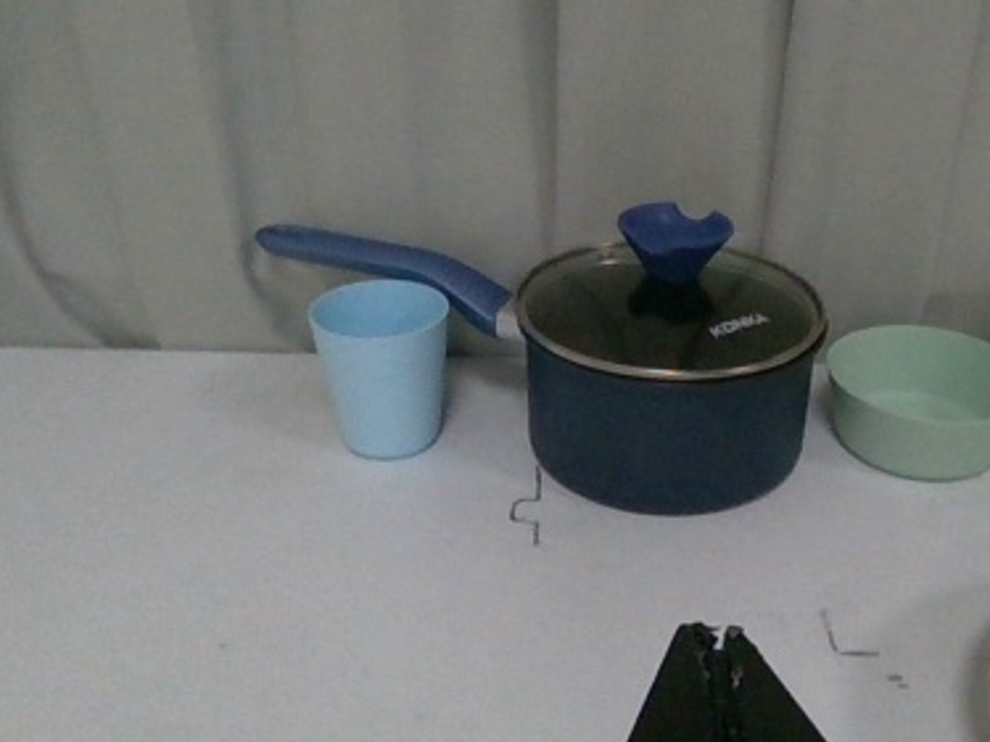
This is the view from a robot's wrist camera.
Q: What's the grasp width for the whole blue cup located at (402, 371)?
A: Looks like 6.7 cm.
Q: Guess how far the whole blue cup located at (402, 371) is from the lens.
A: Roughly 57.7 cm.
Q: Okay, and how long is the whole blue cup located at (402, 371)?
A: Estimated 10.5 cm.
